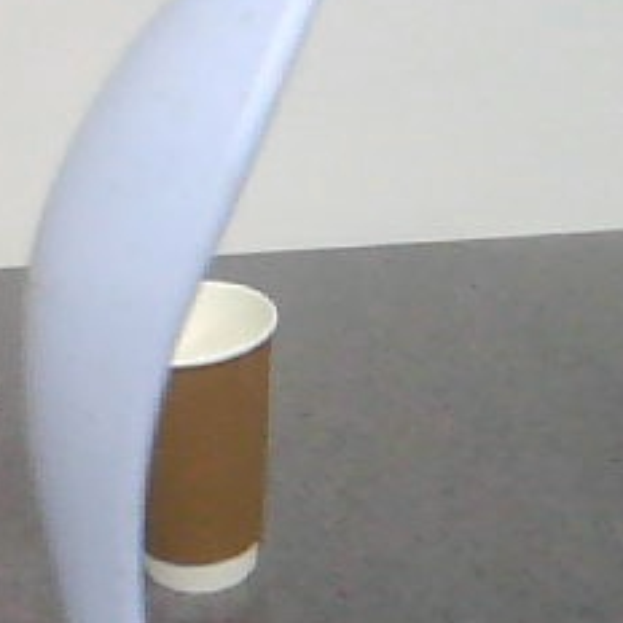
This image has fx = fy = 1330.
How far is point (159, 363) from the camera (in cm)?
9.7
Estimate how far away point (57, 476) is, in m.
0.105
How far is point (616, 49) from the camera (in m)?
0.950
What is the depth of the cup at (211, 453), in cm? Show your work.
Physical size ≈ 14.9 cm
Edge pixels: (199, 591), (227, 283)
Size in pixels = √((227 - 199)² + (591 - 283)²) = 309 px
Distance from the camera = focal length · physical size / size in pixels = 1330 · 14.9 / 309 = 64.1 cm
